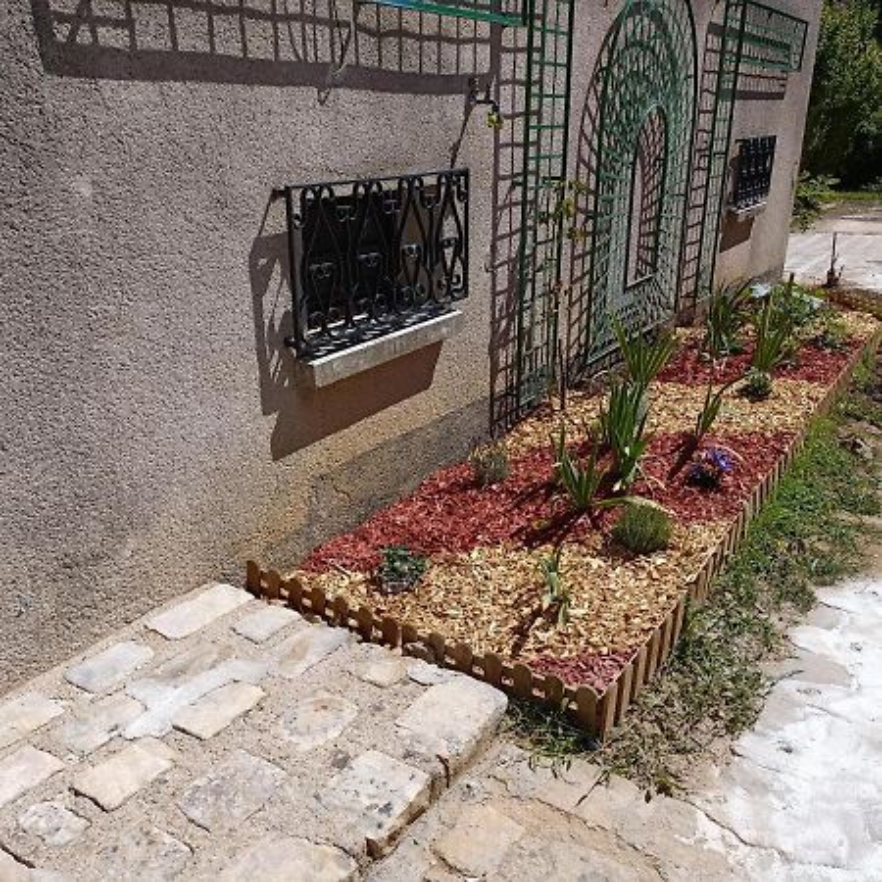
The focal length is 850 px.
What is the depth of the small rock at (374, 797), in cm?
239.8
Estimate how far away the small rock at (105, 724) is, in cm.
260.0
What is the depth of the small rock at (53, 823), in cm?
222.7
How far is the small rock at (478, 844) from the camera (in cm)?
241.8
